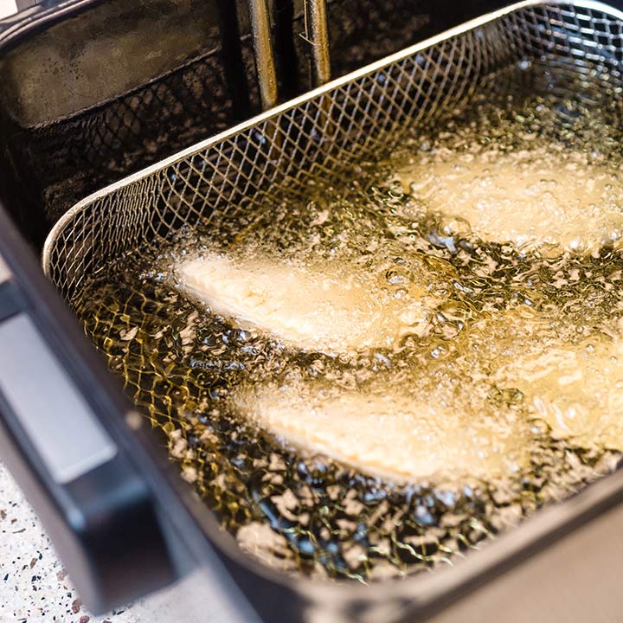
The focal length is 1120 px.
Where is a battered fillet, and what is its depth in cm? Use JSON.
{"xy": [393, 431], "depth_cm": 42.6}
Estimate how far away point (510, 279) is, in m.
0.49
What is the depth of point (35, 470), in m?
0.34
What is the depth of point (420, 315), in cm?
47.3
